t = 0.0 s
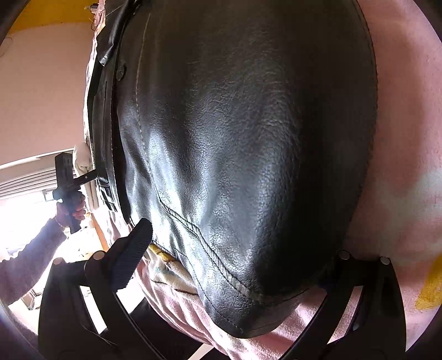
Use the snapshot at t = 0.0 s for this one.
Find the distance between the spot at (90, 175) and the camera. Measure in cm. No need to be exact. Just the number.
36
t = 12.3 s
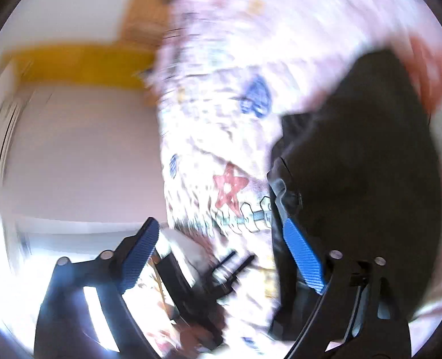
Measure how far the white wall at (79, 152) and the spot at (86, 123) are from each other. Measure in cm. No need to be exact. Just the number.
34
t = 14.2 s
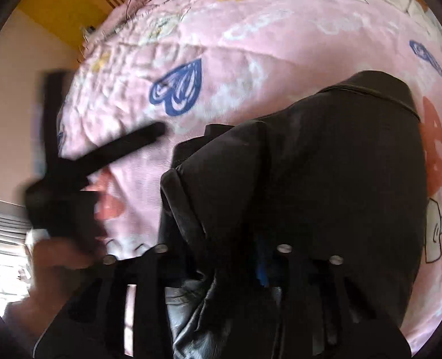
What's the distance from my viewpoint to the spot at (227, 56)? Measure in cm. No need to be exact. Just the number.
31
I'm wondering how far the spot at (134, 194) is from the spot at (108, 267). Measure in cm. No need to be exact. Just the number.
27
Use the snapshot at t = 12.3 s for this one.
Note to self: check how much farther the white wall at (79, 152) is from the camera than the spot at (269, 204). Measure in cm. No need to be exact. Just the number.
93
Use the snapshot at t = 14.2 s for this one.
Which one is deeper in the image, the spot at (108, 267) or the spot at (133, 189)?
spot at (133, 189)
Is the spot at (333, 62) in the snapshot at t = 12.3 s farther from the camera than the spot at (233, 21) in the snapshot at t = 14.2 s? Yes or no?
No.
